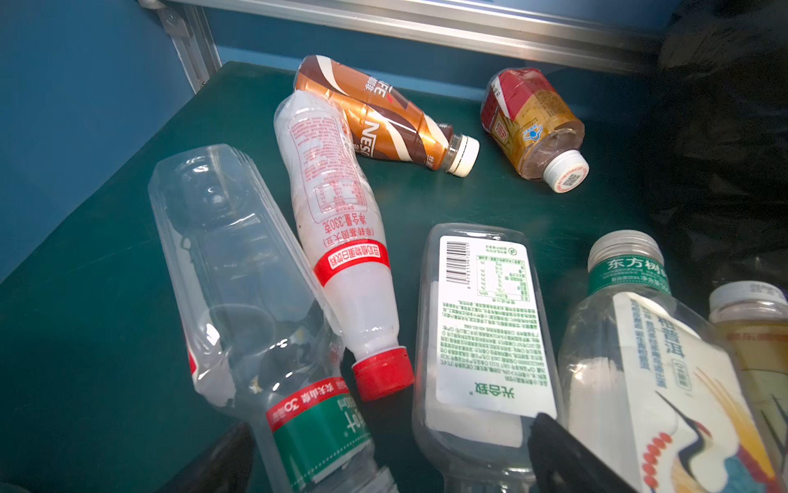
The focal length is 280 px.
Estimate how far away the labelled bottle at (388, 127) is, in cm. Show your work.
Real size ≈ 16.2 cm
Edges: (298, 70), (464, 176)
Size in pixels = √((464 − 298)² + (176 − 70)²) = 197 px
Distance from the camera = focal length × real size / size in pixels = 280 × 16.2 / 197 = 23.0 cm
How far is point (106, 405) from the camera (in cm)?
13.9
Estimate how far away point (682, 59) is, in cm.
20.7
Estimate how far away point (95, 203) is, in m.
0.207
